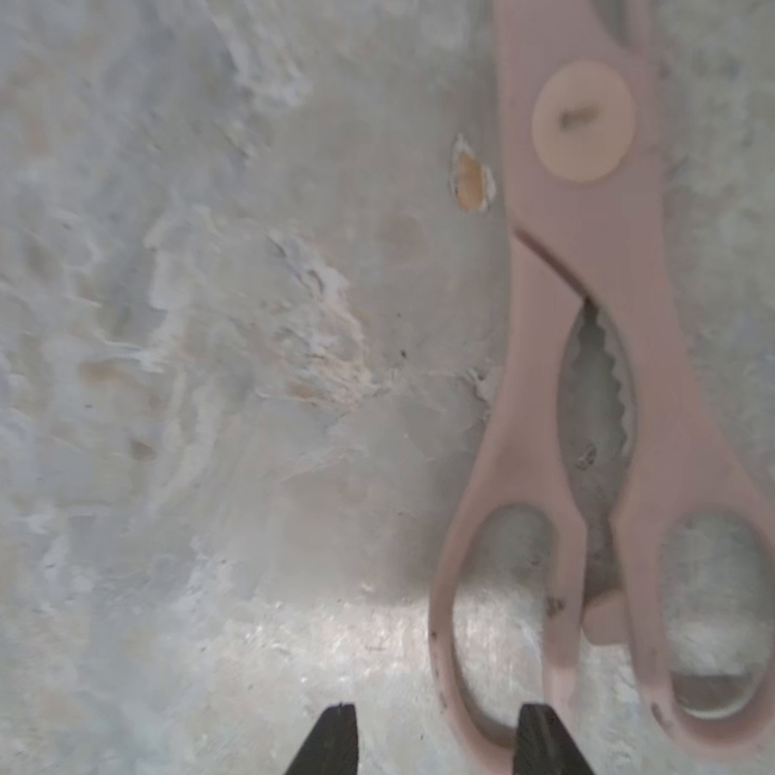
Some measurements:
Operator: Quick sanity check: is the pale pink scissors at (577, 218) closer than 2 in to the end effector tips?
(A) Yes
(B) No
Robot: B
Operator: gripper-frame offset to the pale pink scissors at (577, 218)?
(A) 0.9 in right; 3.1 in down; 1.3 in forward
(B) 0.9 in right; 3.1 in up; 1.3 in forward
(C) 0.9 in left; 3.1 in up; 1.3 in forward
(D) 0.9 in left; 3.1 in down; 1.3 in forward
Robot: B
